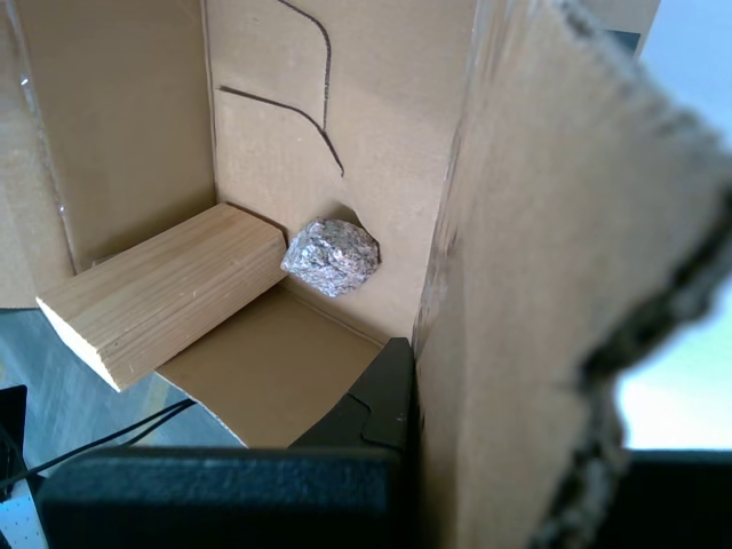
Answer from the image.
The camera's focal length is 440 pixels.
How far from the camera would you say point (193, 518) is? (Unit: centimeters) ~3.3cm
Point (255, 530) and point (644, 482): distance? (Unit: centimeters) ~3.0cm
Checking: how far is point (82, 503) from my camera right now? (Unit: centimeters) ~3.2cm
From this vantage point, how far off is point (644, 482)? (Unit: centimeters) ~3.4cm
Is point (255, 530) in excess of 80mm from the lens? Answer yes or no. no
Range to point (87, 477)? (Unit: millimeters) ~31mm
